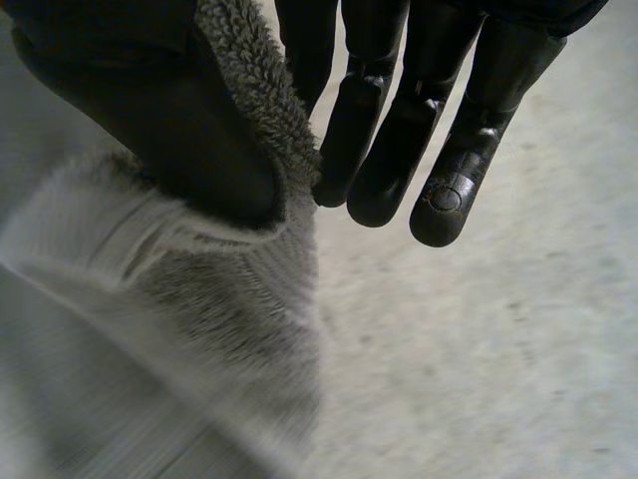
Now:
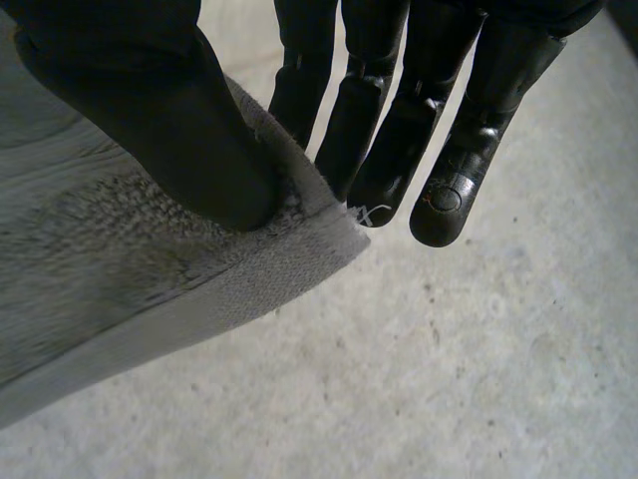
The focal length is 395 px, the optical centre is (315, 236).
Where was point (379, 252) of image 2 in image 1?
[456, 280]
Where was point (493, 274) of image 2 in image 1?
[580, 295]
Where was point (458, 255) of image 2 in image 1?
[539, 278]
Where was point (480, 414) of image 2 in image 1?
[586, 449]
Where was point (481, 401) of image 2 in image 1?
[585, 434]
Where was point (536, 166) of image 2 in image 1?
[613, 176]
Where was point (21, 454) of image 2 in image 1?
out of view
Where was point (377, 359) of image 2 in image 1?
[466, 393]
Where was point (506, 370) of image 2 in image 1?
[609, 399]
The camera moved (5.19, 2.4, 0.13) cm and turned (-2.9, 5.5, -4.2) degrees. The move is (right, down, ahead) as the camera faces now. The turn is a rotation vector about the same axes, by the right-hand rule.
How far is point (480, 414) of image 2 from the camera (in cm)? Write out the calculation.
Same point in image 1: (586, 449)
Lens distortion: small
Corrected for the turn = (586, 449) rotated by (2.9, -5.5, 4.2) degrees = (514, 429)
Shift in x = 514 - 480 = 34 px
Pixels from centre = 514 - 315 = 199 px
Depth = (focal length * move right - pixels from centre * move ahead) / shift = (395 * 5.19 - 199 * 0.13) / 34 = (2050.05 - 25.87) / 34 = 2024.18 / 34 = 59.5 cm
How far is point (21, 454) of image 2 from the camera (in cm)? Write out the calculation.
Same point in image 1: out of view, so can't triangulate
Depth by eye: about 45.0 cm
